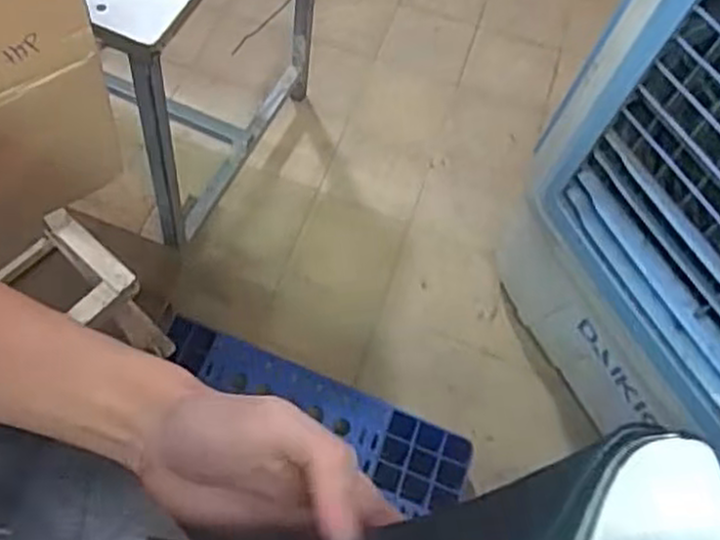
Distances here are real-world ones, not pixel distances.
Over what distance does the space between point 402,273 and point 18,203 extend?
3.398 feet

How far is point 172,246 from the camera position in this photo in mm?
1266

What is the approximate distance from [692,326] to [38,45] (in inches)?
33.09

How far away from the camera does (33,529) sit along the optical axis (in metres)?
0.416

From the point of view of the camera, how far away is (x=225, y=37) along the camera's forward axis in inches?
64.33

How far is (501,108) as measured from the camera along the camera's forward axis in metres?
1.681

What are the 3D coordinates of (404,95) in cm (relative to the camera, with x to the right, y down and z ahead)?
(9.7, -39.9, 169.9)

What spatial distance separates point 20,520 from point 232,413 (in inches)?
7.88

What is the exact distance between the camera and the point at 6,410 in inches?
13.17

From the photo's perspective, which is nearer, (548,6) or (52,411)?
(52,411)

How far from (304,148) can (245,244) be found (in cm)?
25.9

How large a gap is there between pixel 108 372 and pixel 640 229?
85.8 centimetres

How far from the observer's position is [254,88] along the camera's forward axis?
160.9cm

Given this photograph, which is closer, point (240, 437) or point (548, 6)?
point (240, 437)

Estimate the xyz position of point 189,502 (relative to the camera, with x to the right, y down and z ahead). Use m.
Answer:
(-0.073, 0.095, 0.324)

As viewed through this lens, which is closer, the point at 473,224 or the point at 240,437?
the point at 240,437

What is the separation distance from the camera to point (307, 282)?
1.498 m

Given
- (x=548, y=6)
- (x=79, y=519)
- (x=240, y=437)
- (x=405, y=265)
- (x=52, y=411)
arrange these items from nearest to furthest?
(x=240, y=437), (x=52, y=411), (x=79, y=519), (x=405, y=265), (x=548, y=6)

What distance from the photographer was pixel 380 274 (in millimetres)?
1522

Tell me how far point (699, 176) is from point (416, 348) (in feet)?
2.245

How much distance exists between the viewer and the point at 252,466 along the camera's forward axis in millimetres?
298

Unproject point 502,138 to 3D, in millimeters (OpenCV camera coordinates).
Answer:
(290, -284, 1625)

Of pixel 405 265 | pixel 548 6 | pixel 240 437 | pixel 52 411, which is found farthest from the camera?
pixel 548 6
